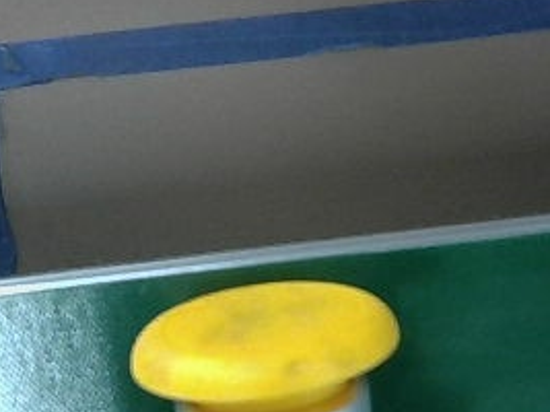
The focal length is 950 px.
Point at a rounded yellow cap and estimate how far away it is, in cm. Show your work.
Position in the image: (264, 349)
Endpoints: (130, 363), (398, 336)
Apparent size = √((398 - 130)² + (363 - 336)²) = 269 px
Real size ≈ 4.4 cm
Distance from the camera = focal length × real size / apparent size = 950 × 4.4 / 269 = 15.5 cm
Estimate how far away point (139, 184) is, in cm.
22.6
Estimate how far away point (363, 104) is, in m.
0.223
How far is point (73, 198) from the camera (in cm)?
22.7
